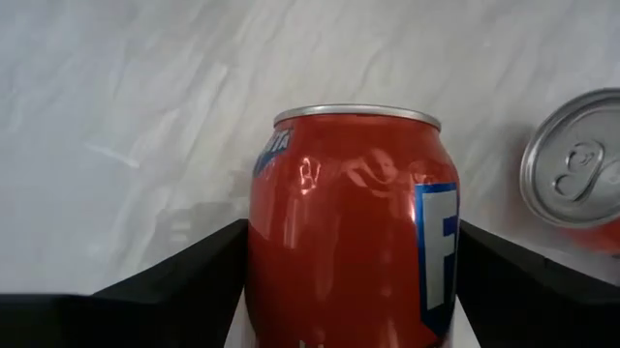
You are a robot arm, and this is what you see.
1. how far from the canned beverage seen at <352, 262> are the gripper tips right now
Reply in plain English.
Distance from the fingertips to the canned beverage seen at <352, 262>: 38mm.
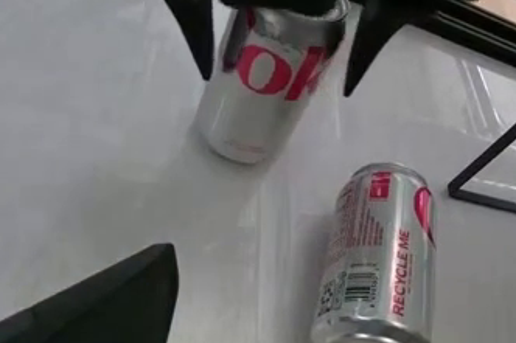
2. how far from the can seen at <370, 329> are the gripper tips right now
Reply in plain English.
Distance from the fingertips to the can seen at <370, 329>: 150mm.
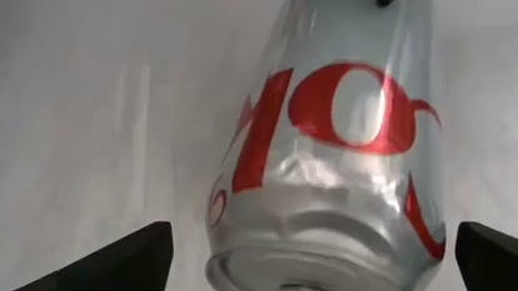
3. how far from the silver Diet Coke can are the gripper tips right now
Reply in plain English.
Distance from the fingertips to the silver Diet Coke can: 24mm.
